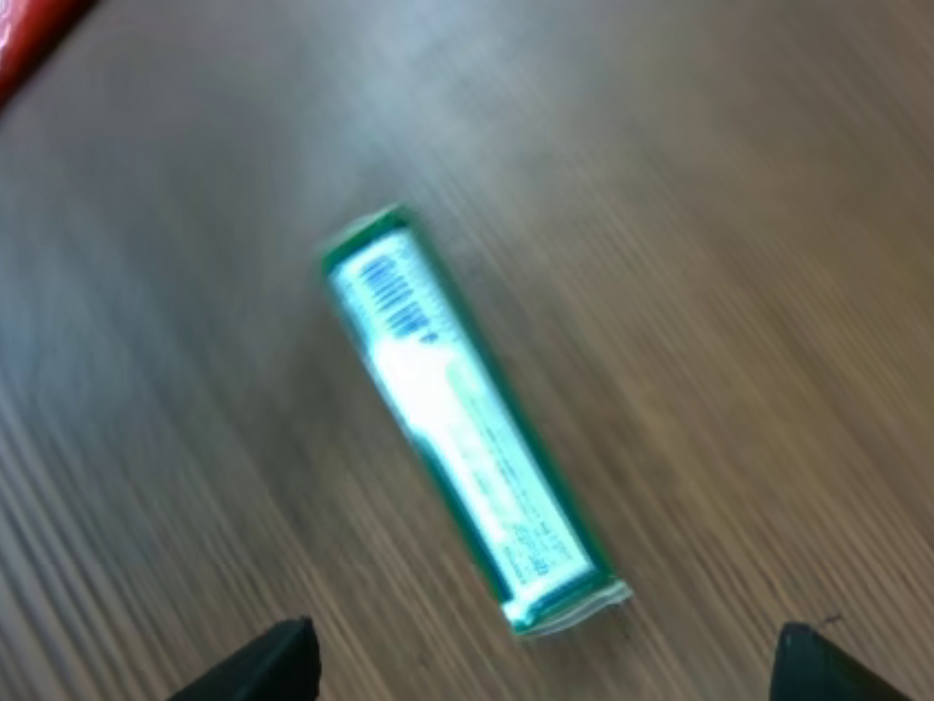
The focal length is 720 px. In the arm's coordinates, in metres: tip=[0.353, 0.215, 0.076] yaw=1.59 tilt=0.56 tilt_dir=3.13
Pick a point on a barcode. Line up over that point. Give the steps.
Barcode: at (402, 311)
Spot straight below the gripper: (539, 601)
Error right in the picture ≈ -0.030 m
Error up in the picture ≈ 0.060 m
Picture right, in the arm's axes = (cos(yaw), sin(yaw)) = (cos(1.59), sin(1.59)) = (-0.019, 1.000)
Picture up, in the arm's axes = (-sin(yaw), cos(yaw)) = (-1.000, -0.019)
Move = error right * picture right + error up * picture up = -0.030 * (-0.019, 1.000) + 0.060 * (-1.000, -0.019) = (-0.059, -0.031) m
Goal = tip + move = (0.353, 0.215) + (-0.059, -0.031) = (0.294, 0.184) m
Distance to move = sqrt((-0.059)^2 + (-0.031)^2) = 0.067 m
Lined up before the move (within 0.02 m)? 0.067 >= 0.02, so no
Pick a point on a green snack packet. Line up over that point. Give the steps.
Green snack packet: at (554, 580)
Spot straight below the gripper: (539, 601)
Error right in the picture ≈ 0.002 m
Error up in the picture ≈ 0.004 m
Picture right, in the arm's axes = (cos(yaw), sin(yaw)) = (cos(1.59), sin(1.59)) = (-0.019, 1.000)
Picture up, in the arm's axes = (-sin(yaw), cos(yaw)) = (-1.000, -0.019)
Move = error right * picture right + error up * picture up = 0.002 * (-0.019, 1.000) + 0.004 * (-1.000, -0.019) = (-0.004, 0.002) m
Goal = tip + move = (0.353, 0.215) + (-0.004, 0.002) = (0.349, 0.217) m
Distance to move = sqrt((-0.004)^2 + 0.002^2) = 0.004 m
Lined up before the move (within 0.02 m)? 0.004 < 0.02, so yes
